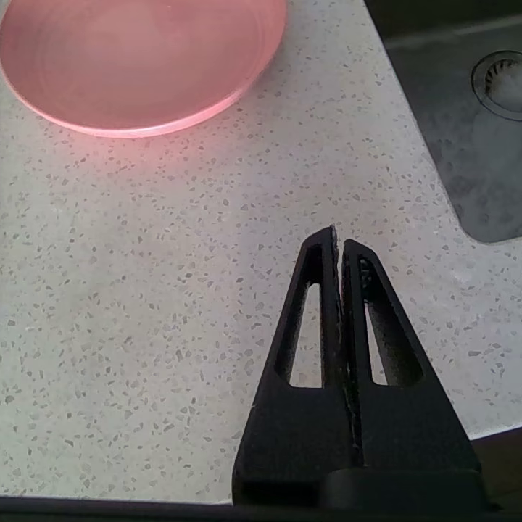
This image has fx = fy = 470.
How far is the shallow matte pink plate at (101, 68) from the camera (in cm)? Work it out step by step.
Actual span ≈ 17.3 cm
Endpoints: (1, 68), (264, 68)
Apparent span = 264 - 1 = 263 px
Depth = focal length · actual span / apparent span = 470 · 17.3 / 263 = 30.9 cm
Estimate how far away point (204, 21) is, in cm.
35.6
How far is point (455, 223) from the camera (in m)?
0.285
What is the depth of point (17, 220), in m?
0.294
